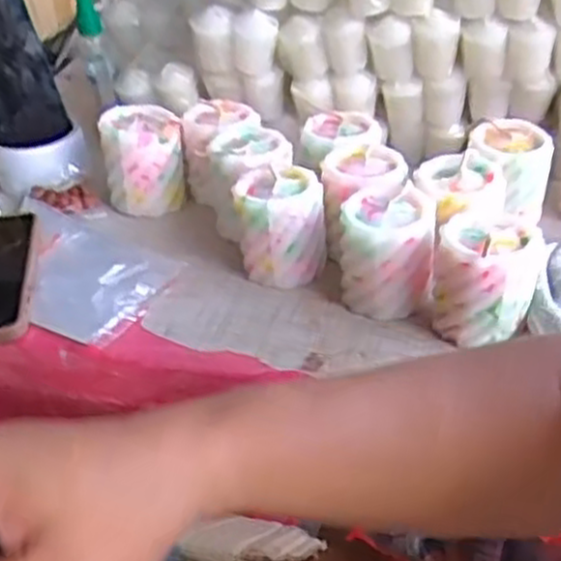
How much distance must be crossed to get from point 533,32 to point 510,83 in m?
0.053

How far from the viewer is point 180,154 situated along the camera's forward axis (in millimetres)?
727

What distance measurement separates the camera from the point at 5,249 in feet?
2.201

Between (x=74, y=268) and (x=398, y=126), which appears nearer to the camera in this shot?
(x=74, y=268)

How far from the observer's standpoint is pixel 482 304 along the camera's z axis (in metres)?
0.519

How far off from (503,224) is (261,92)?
0.297m

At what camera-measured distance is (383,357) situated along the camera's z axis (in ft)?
1.784

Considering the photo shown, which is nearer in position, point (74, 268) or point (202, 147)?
point (74, 268)

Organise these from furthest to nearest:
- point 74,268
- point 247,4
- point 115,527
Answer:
point 247,4 → point 74,268 → point 115,527

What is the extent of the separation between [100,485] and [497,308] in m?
0.343

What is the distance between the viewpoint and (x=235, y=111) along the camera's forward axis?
739mm

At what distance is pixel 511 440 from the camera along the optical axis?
0.290 meters

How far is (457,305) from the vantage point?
1.736ft

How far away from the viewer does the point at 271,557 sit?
37.0 centimetres

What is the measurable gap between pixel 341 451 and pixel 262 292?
1.118ft

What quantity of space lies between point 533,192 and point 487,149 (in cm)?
5.4

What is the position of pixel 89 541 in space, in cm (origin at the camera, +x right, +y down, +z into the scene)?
(-6.1, 8.3, 23.8)

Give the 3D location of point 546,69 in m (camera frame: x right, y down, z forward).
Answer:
(0.229, -0.174, 0.687)

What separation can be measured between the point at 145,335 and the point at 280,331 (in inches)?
4.00

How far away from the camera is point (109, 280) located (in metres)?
0.621

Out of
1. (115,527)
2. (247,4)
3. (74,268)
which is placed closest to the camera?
(115,527)

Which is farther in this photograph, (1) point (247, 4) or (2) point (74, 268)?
(1) point (247, 4)

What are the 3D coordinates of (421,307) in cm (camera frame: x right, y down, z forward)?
(10.6, 2.2, 57.3)
